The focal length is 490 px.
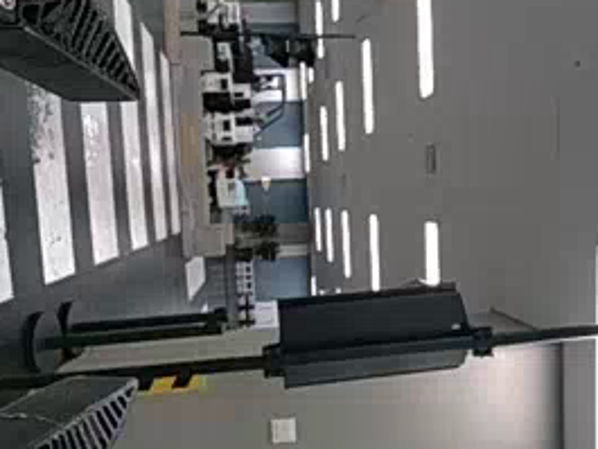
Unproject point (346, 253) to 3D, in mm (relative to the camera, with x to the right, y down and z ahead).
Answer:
(773, 479, 7879)

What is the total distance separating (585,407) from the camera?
7.635ft

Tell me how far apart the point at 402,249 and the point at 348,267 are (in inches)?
105.56

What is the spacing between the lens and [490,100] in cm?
315.3

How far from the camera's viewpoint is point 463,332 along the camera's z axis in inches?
68.70

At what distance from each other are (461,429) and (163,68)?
501.7 cm

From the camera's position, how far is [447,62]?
3.796 m

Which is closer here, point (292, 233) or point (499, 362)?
point (499, 362)

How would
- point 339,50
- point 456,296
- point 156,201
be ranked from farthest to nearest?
point 339,50, point 156,201, point 456,296

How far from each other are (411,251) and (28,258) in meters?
3.607

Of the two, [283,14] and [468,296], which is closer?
[468,296]

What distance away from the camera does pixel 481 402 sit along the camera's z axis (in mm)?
2480

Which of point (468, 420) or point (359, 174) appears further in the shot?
point (359, 174)

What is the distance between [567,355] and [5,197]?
277.7 centimetres

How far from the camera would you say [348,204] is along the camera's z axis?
25.690 ft

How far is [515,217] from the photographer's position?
292.4 cm

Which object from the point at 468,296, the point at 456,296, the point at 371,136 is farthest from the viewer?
the point at 371,136

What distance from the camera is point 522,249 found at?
2.865 metres

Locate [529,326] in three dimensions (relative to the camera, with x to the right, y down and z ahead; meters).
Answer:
(1.358, 0.600, 2.803)

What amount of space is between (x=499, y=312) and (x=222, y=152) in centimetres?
581.5

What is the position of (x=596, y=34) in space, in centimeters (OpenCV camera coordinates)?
(134.2, -85.5, 215.8)

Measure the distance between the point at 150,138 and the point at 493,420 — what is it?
12.735 feet

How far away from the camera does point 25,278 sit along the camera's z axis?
2217 millimetres
